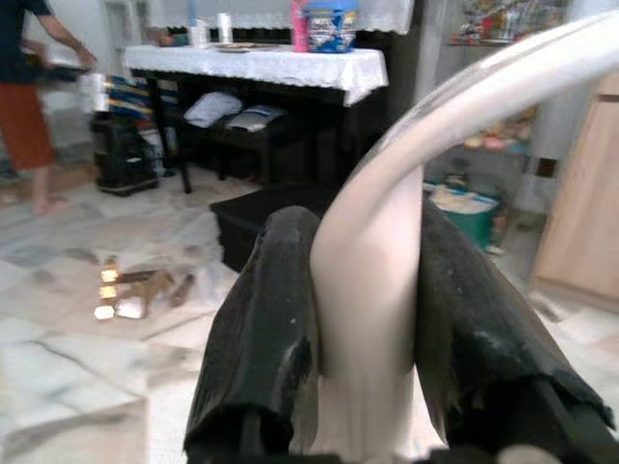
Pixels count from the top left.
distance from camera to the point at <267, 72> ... 151.0cm
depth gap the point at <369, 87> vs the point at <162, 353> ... 24.2cm
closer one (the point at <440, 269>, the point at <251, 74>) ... the point at <440, 269>
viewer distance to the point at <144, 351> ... 107.2cm
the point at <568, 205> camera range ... 116.4cm
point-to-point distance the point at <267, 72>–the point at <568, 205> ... 112.3cm
